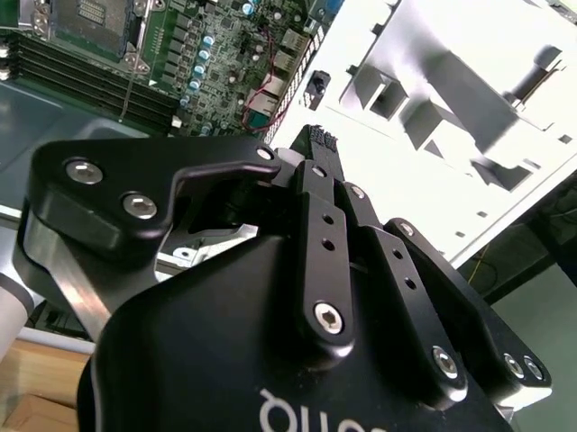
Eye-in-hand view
Input: Which is the more faraway one, the point at column 18, row 115 or the point at column 395, row 200?
Output: point at column 395, row 200
Input: From where this photo was taken, how far away is the point at column 351, row 391, in millimetres? Leave out the unit.
Output: 68
Input: In this image, which is closer: the point at column 157, row 132 or the point at column 16, row 130?
Output: point at column 16, row 130
